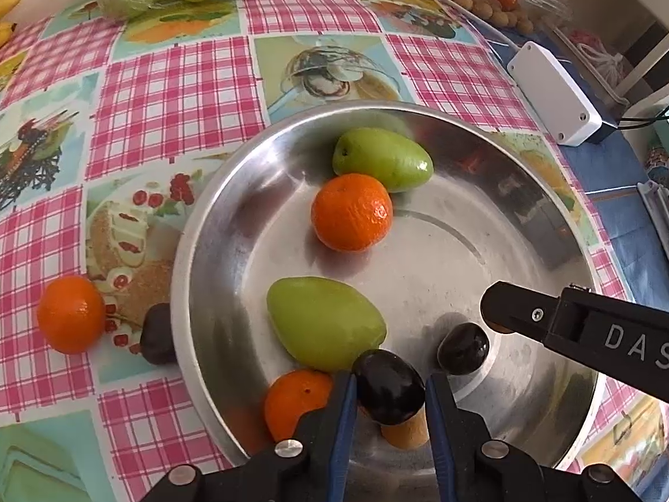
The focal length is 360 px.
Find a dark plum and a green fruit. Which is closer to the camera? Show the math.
Dark plum: pixel (387, 386), depth ≈ 11.7 cm
Green fruit: pixel (382, 160), depth ≈ 17.9 cm
Comparison: 11.7 < 17.9
Closer to the camera: dark plum
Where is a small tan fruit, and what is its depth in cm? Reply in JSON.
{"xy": [406, 433], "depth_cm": 14.9}
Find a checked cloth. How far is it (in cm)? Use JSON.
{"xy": [172, 79], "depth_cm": 19.0}
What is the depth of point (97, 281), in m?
0.14
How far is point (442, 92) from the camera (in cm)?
26.7
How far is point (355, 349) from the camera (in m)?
0.14
